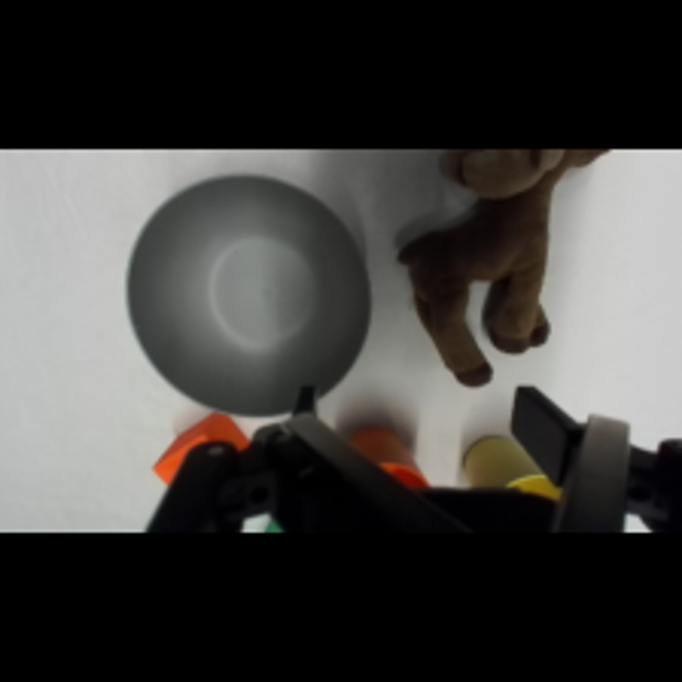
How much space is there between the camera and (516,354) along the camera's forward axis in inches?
12.16

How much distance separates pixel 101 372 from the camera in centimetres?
33.5

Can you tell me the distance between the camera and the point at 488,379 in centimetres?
29.1

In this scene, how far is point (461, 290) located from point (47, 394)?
377mm

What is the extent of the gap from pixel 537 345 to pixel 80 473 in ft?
1.46

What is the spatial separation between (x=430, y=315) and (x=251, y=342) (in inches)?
6.19

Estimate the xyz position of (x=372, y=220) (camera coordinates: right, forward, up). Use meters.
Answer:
(0.026, 0.308, 0.105)

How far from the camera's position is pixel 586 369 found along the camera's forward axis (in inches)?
13.59

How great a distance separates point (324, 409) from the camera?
348mm

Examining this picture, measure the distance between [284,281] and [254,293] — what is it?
0.094 feet

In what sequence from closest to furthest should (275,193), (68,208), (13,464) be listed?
(275,193), (68,208), (13,464)

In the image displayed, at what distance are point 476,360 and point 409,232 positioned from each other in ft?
0.39

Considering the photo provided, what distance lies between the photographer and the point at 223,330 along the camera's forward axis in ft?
1.06

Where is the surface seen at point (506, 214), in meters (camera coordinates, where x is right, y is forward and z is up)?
(0.118, 0.263, 0.094)

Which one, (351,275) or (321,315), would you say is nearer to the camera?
(351,275)

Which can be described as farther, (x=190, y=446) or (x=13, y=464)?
(x=13, y=464)

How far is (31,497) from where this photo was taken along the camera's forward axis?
36.4 cm

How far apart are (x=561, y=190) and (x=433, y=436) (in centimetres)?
24.3

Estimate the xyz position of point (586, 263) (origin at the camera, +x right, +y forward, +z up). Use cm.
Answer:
(21.3, 32.1, 7.2)

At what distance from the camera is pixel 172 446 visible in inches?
12.75

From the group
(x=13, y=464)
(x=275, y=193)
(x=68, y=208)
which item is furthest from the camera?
(x=13, y=464)

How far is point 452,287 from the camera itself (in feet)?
0.90

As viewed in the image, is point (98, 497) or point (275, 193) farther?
point (98, 497)
